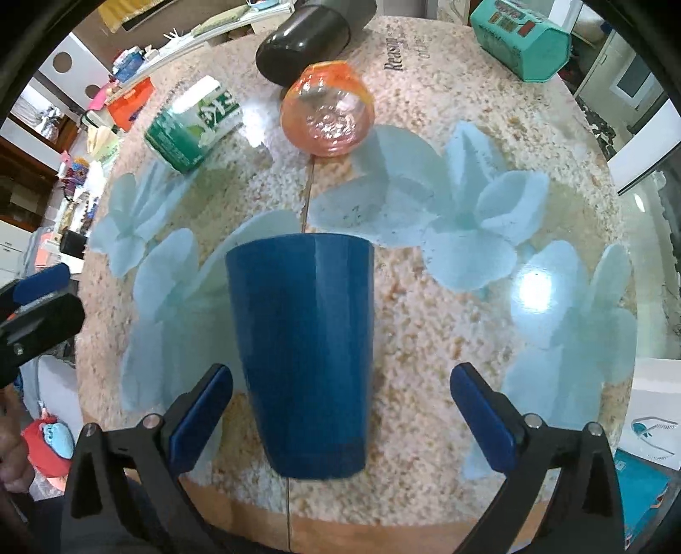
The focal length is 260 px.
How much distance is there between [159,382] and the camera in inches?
6.96

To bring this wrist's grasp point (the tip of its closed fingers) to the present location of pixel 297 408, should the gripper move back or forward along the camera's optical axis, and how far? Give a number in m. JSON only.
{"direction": "back", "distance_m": 0.028}

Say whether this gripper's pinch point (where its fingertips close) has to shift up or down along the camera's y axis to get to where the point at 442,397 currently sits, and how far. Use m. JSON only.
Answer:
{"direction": "down", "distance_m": 0.033}

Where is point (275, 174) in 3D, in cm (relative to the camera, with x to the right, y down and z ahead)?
(-5.4, -9.1, 18.9)

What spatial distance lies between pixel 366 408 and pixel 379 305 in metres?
0.067

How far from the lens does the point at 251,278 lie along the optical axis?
3.91 inches

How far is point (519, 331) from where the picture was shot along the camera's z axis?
0.489 feet

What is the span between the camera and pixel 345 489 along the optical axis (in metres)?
0.147

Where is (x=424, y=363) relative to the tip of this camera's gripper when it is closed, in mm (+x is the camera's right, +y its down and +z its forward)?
(51, 10, 26)

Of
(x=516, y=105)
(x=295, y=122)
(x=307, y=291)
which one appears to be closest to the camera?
(x=307, y=291)

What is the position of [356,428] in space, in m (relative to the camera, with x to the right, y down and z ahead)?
(0.006, 0.065, 0.111)

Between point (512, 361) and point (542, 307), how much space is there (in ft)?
0.152

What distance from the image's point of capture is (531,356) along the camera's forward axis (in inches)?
5.71

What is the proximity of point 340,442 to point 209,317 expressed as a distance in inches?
5.22

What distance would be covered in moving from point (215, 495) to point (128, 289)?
0.211m

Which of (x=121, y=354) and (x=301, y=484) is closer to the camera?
(x=301, y=484)

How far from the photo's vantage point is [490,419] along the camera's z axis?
0.234 ft

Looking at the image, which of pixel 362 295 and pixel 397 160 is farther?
pixel 397 160

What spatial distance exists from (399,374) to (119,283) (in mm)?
278

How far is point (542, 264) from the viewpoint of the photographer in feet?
0.502

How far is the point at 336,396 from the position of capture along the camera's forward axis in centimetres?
10.4

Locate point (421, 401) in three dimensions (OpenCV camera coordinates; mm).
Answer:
(51, 72, 151)

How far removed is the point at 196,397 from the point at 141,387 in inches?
6.92

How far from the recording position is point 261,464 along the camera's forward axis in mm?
157

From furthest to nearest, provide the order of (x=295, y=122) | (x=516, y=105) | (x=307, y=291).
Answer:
(x=516, y=105) > (x=295, y=122) > (x=307, y=291)

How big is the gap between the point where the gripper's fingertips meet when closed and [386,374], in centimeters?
4.2

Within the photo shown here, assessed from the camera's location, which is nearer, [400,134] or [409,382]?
[409,382]
